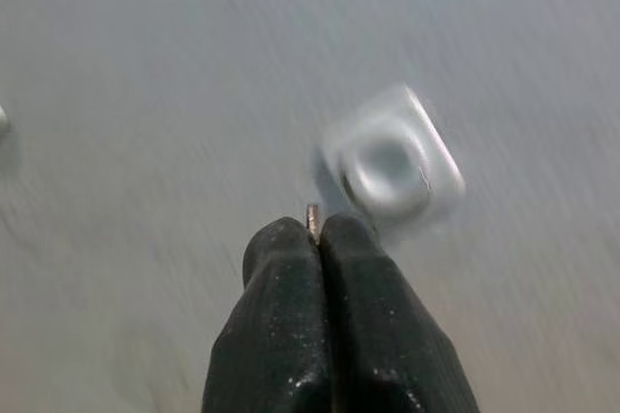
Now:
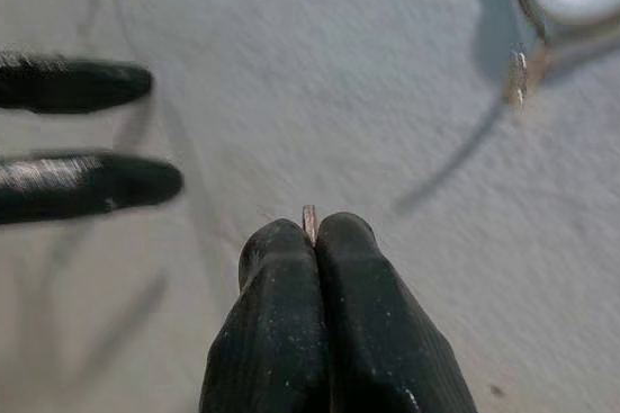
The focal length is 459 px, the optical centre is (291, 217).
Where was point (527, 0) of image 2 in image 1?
[353, 196]
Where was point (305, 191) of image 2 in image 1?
hidden
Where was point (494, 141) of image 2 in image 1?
hidden
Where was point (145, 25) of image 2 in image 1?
[28, 217]
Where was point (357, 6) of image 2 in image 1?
[228, 198]
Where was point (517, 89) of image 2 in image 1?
hidden
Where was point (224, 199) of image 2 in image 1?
[131, 369]
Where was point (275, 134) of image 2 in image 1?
[173, 304]
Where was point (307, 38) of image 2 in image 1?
[190, 224]
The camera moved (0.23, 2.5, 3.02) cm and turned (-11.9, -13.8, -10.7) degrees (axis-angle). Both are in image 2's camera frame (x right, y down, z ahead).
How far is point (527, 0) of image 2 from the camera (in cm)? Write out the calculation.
In image 1: (353, 196)
Lens distortion: small
Corrected for the turn = (353, 196) rotated by (11.9, 13.8, 10.7) degrees = (488, 118)
Disparity in y = 118 − 0 = 118 px
Pixels from centre = 118 − 217 = -99 px
Depth = (focal length × move down − pixels from centre × move ahead) / disparity = (459 × 2.5 − (-99) × 3.02) / 118 = (1147.5 − (-298.98)) / 118 = 1446.48 / 118 = 12.3 cm
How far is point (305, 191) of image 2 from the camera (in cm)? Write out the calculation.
In image 1: hidden, so can't triangulate
Depth by eye ≈ 20.0 cm
